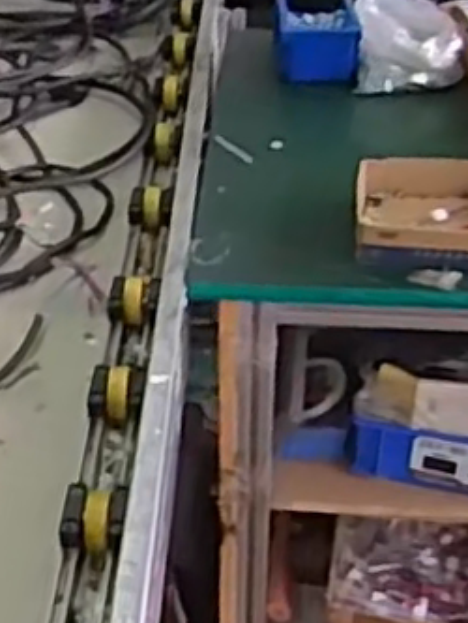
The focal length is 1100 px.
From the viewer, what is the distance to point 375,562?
148.2 centimetres

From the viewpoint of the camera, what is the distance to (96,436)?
0.95 metres

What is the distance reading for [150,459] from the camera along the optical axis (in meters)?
0.85

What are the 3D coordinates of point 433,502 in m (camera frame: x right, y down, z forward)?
(0.253, 0.243, 1.398)

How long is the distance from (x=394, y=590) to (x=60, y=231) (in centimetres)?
63.3

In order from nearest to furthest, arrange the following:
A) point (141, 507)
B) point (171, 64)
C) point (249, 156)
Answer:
point (141, 507) < point (249, 156) < point (171, 64)

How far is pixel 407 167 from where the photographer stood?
3.893 feet

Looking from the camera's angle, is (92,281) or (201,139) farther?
(201,139)

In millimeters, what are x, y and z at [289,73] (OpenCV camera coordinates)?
(71, -305, 1421)

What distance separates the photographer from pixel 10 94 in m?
1.59

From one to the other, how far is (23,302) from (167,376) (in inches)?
11.32

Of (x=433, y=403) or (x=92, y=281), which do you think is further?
(x=433, y=403)

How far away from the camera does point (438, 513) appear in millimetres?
1408

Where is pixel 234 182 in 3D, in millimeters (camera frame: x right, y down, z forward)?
(1, -143, 1224)

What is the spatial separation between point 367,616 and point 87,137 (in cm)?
72.7

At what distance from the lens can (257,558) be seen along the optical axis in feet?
4.46

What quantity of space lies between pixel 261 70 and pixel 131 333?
0.57 m

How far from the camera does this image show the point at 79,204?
132.6cm

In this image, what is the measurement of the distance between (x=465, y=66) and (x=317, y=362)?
431mm

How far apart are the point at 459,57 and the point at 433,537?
64.8 centimetres

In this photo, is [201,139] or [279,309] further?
[201,139]

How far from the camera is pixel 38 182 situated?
4.433 feet

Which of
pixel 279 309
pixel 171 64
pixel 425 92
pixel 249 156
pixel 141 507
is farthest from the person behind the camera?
pixel 171 64
